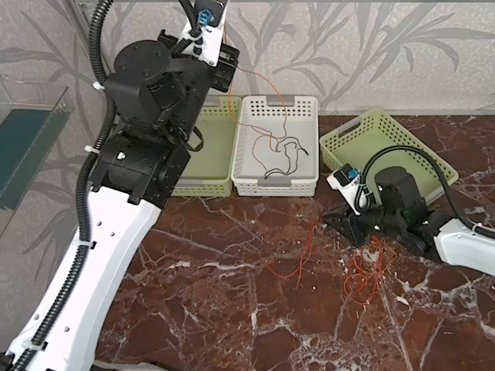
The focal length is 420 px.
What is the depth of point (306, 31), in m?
1.077
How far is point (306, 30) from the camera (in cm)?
107.7
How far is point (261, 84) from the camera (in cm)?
120.1
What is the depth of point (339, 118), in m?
1.248
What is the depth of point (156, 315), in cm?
86.9
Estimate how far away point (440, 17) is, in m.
1.045
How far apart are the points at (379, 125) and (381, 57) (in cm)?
18.6
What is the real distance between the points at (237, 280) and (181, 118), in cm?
53.9
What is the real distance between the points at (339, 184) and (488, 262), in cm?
29.9
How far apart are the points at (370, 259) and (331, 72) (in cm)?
52.7
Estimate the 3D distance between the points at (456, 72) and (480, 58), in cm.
7.0
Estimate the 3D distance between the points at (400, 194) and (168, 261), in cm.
55.9
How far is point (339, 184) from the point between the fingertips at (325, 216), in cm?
11.5
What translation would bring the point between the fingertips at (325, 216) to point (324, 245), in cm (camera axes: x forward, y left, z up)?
9.5, -0.3, -8.2
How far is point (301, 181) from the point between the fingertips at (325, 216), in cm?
14.7
